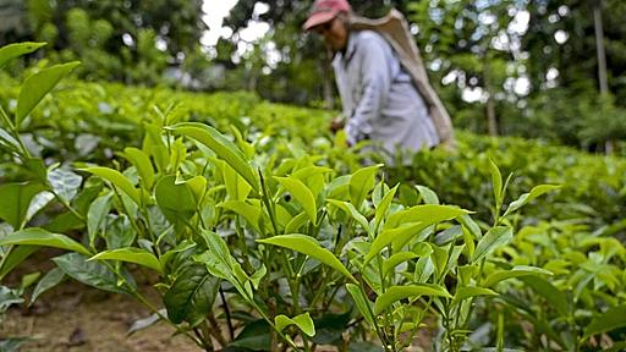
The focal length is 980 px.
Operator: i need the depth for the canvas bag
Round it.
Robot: The distance between the camera and the canvas bag comes out to 4.8m.
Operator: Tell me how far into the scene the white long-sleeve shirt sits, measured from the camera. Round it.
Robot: Seen from the camera, the white long-sleeve shirt lies at a depth of 4.4m.
